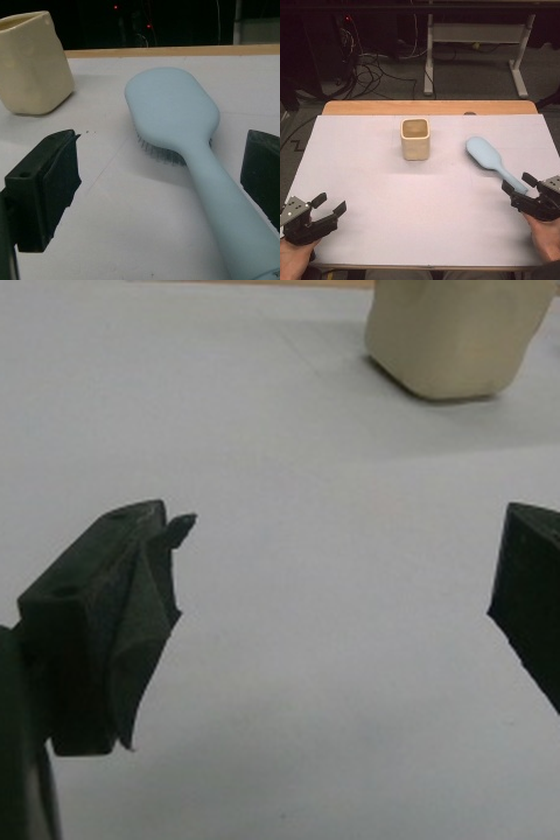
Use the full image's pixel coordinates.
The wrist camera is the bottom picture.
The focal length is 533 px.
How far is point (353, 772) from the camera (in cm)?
14.5
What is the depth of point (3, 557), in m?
0.18
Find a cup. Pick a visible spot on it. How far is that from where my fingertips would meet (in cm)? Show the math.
Where the fingertips would meet: pixel (332, 551), depth ≈ 10.8 cm
Cup: pixel (456, 337), depth ≈ 28.5 cm
Forward = object depth - fingertip depth = 28.5 - 10.8 = 17.7 cm
Right of the fingertips ≈ 7.5 cm
Down from the fingertips ≈ -12.3 cm
Distance = sqrt(forward^2 + right^2 + down^2) = sqrt(17.7^2 + 7.5^2 + (-12.3)^2) = 22.8 cm
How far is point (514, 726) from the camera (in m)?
0.17
